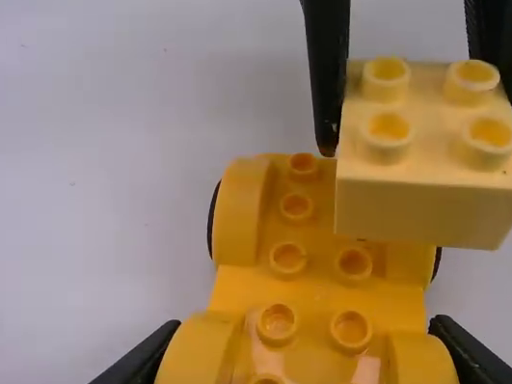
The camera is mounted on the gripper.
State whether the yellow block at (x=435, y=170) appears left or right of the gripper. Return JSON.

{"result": "right"}

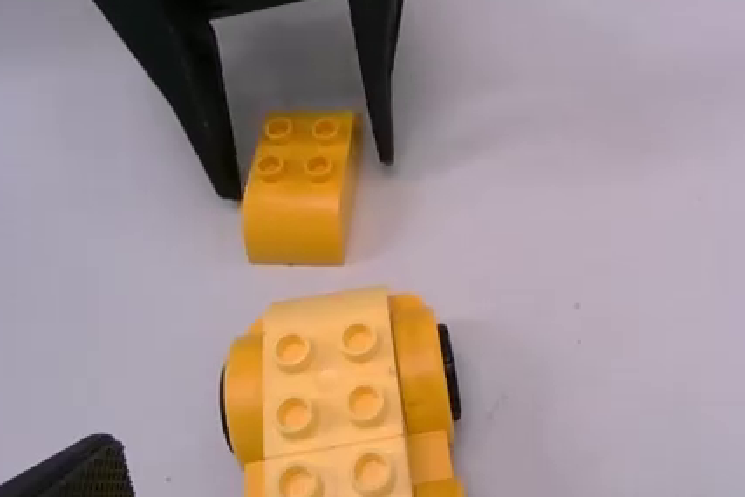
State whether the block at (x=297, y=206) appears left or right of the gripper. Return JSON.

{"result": "left"}

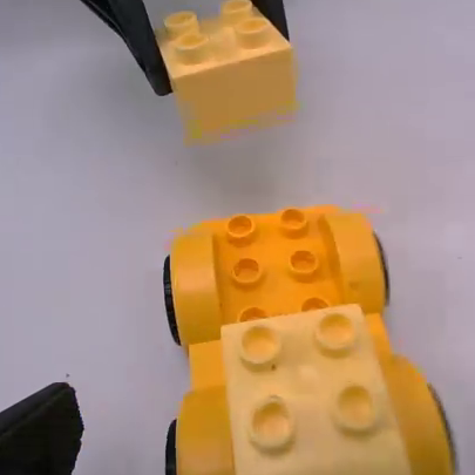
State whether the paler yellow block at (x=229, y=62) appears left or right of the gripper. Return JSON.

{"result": "left"}

